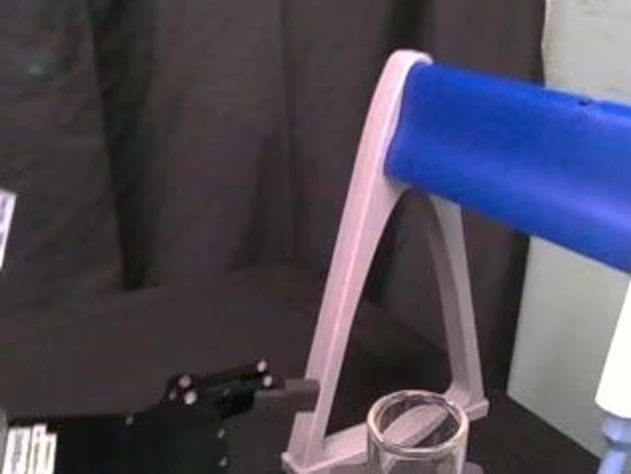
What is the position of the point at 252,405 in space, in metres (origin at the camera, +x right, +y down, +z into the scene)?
(-0.033, 0.088, 0.415)

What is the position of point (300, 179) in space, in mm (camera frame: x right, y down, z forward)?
(-16, -64, 868)

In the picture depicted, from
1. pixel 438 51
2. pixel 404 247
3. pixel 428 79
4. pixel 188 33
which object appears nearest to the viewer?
pixel 428 79

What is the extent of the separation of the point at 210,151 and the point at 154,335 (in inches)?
7.97

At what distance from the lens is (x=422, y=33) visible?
0.855 m

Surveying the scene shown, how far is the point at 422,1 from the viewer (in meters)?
0.843

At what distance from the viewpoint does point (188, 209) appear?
2.729 ft

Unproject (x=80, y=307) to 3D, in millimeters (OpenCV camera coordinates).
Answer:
(-229, 68, 779)

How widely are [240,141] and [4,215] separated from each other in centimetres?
56.5

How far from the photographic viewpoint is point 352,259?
49.2 cm

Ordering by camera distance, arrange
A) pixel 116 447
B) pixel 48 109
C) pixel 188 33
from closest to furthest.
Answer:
pixel 116 447
pixel 48 109
pixel 188 33

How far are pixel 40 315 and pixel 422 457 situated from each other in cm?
69.6

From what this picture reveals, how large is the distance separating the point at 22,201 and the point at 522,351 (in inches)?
25.67

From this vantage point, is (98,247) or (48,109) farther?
(98,247)

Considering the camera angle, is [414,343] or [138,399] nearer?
[138,399]

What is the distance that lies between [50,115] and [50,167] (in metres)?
0.049

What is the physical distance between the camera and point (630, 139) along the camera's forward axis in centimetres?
33.7

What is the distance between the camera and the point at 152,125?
0.782 metres

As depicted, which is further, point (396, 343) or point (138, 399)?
point (396, 343)

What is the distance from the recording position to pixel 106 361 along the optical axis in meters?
0.685

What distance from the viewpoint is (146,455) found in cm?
36.0

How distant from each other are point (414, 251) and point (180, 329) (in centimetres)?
34.5

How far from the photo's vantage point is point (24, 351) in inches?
27.55
